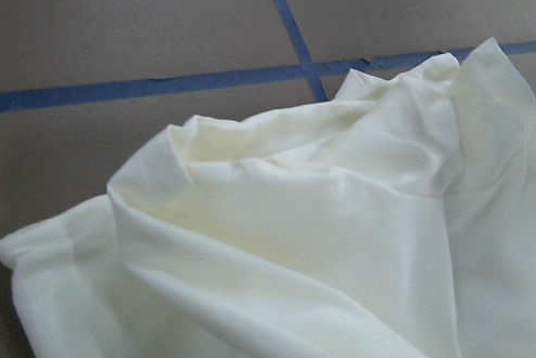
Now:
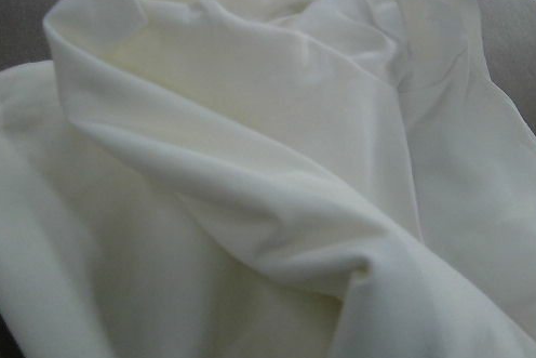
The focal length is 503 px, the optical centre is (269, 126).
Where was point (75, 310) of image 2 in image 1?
out of view
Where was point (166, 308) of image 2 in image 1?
out of view
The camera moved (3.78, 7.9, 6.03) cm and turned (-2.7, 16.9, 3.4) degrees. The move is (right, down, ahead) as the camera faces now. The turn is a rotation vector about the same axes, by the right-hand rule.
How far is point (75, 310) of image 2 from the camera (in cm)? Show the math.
Match in image 1: out of view, so can't triangulate
Depth by eye ≈ 16.7 cm
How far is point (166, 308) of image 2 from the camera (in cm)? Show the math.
Match in image 1: out of view, so can't triangulate
Depth by eye ≈ 17.8 cm
